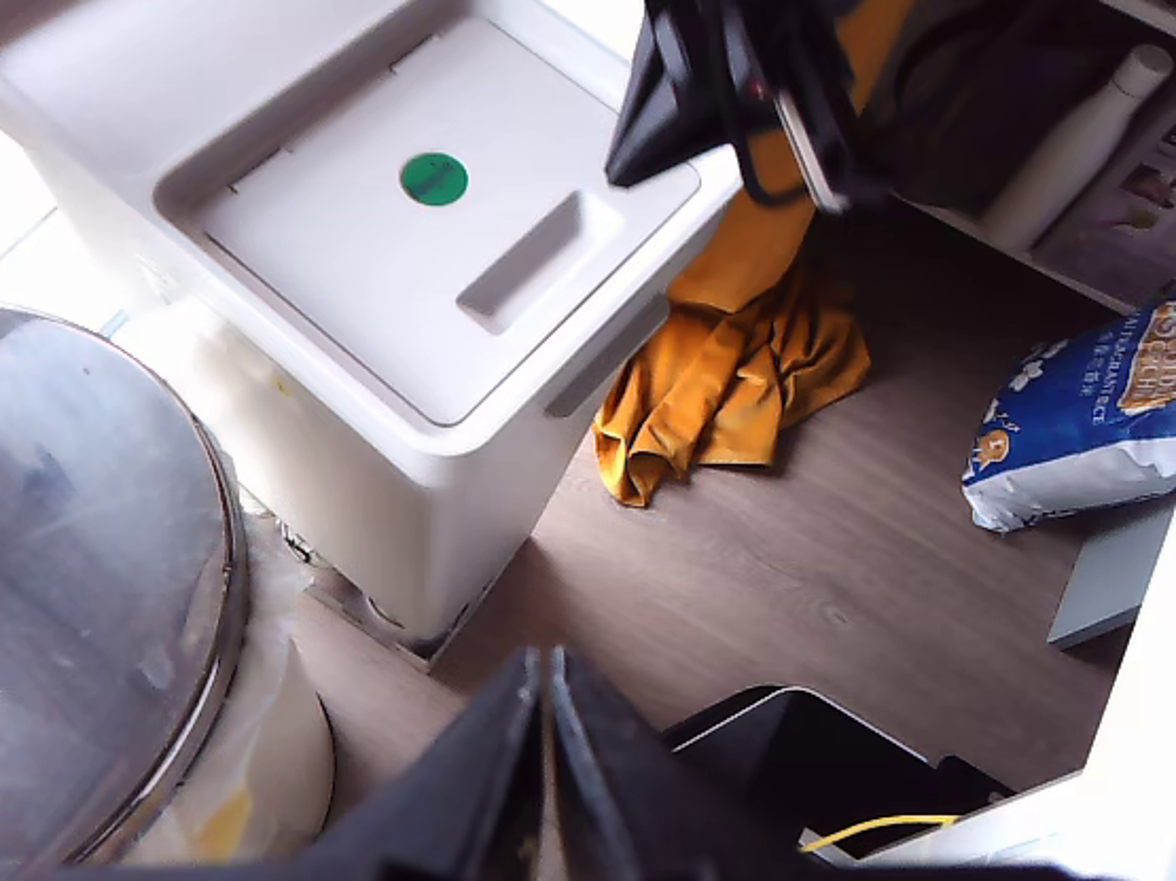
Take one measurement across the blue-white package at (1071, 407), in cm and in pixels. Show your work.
Real size ≈ 20.9 cm
Endpoints: (1057, 344), (1095, 507)
Size in pixels = √((1095 − 1057)² + (507 − 344)²) = 167 px
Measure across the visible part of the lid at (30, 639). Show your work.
Real size ≈ 24.6 cm
Endpoints: (30, 314), (30, 862)
Size in pixels = 862 − 314 = 548 px
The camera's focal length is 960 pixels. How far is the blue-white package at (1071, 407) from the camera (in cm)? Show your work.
Distance = focal length × real size ÷ size in pixels = 960 × 20.9 ÷ 167 = 120.1 cm
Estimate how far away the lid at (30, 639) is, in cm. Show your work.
Distance = focal length × real size ÷ size in pixels = 960 × 24.6 ÷ 548 = 43.1 cm
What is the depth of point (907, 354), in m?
1.325
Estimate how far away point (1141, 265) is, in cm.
113.8
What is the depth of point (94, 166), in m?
0.467
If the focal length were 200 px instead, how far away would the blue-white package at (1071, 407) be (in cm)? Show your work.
Distance = focal length × real size ÷ size in pixels = 200 × 20.9 ÷ 167 = 25.0 cm
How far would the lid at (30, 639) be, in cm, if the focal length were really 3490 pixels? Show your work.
Distance = focal length × real size ÷ size in pixels = 3490 × 24.6 ÷ 548 = 156.7 cm
